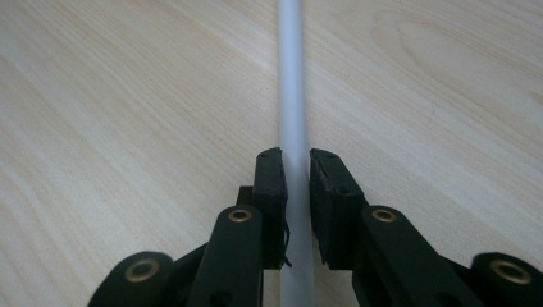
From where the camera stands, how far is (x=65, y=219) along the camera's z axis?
0.368 ft

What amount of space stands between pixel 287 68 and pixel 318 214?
0.073 m

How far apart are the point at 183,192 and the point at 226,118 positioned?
0.125ft

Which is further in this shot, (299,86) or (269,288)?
(299,86)

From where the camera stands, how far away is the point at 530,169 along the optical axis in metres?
0.115

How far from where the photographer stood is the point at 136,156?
0.122 m

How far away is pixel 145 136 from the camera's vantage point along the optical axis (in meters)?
0.125

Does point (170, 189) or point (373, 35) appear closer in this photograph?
point (170, 189)

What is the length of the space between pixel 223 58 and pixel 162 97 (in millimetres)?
36

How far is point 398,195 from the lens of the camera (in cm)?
11.2

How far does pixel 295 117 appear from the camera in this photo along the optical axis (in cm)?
11.3

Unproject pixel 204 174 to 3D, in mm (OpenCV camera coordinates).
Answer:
(-28, 9, 118)

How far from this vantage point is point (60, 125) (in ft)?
0.423

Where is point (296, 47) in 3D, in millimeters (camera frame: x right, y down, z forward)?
(13, -52, 136)

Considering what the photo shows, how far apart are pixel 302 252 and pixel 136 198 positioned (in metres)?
0.072

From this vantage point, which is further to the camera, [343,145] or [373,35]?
[373,35]

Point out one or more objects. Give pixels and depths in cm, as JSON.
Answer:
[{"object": "rod", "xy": [291, 77], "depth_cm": 12.7}]

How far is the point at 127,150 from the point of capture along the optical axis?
0.403 ft
